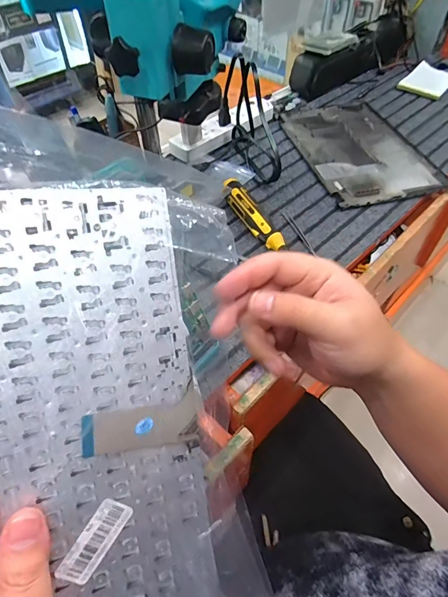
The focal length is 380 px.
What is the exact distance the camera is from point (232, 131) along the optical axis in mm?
781

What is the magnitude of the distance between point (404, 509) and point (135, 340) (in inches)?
20.45

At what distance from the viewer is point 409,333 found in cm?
163.9

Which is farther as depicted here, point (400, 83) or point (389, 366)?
point (400, 83)

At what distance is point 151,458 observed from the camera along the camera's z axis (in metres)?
0.223

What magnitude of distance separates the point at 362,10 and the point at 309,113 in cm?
116.1

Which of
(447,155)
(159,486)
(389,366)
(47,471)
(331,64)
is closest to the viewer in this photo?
(47,471)

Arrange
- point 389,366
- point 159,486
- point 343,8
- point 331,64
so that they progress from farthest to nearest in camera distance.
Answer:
1. point 343,8
2. point 331,64
3. point 389,366
4. point 159,486

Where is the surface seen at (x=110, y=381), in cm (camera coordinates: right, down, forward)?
(-6.4, 4.7, 21.2)

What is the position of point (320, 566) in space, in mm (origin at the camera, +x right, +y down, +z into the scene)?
(97, 270, 366)

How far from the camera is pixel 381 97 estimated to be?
91.6 cm

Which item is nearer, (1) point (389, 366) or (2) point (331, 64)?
(1) point (389, 366)

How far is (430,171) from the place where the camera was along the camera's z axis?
2.312ft

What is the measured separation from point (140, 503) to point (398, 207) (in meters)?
0.628

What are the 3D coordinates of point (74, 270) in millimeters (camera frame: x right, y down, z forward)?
(-80, -15, 203)

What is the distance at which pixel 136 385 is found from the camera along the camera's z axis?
21.8 centimetres

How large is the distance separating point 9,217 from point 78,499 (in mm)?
156

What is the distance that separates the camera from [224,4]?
20.53 inches

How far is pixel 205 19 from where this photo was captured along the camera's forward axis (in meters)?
0.512

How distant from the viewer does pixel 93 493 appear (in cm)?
21.2

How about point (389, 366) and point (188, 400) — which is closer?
point (188, 400)

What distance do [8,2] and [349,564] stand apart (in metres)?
2.905

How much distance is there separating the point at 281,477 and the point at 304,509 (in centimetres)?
5.2
